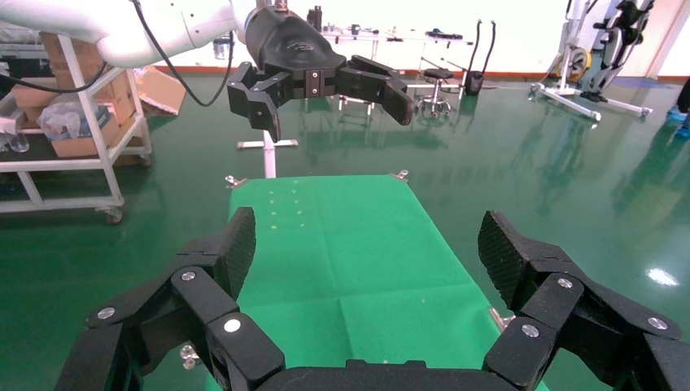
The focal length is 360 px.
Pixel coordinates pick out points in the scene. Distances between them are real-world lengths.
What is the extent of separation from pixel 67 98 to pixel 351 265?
1285 millimetres

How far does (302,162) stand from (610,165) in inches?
70.79

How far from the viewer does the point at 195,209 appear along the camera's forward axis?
1468 mm

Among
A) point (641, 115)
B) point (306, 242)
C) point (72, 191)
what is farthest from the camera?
point (641, 115)

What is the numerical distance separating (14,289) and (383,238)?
3.832ft

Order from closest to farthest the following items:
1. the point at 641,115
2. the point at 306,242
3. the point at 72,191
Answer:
the point at 306,242 → the point at 72,191 → the point at 641,115

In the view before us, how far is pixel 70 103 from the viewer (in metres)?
1.293

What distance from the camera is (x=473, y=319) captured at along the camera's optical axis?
0.761 metres

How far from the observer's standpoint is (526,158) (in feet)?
6.944

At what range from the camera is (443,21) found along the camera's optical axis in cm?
293.9

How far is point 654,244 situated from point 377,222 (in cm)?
130.9

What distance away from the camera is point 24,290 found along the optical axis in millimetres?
1105

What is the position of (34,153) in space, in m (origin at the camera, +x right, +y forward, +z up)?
(-1.169, 1.313, 0.171)

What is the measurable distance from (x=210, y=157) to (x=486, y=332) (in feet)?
5.197

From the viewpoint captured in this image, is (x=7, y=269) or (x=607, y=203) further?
(x=607, y=203)

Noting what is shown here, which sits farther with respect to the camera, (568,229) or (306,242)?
(568,229)

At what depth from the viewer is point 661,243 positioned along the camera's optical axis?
1.507 m

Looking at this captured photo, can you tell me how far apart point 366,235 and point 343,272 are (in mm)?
160

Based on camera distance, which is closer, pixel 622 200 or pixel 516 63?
pixel 622 200

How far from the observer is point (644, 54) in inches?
138.93

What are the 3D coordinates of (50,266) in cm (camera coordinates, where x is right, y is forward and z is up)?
(-101.0, 119.3, -22.9)

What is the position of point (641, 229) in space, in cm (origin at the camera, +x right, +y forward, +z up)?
(132.6, 158.4, -13.5)

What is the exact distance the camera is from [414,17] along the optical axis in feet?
9.391
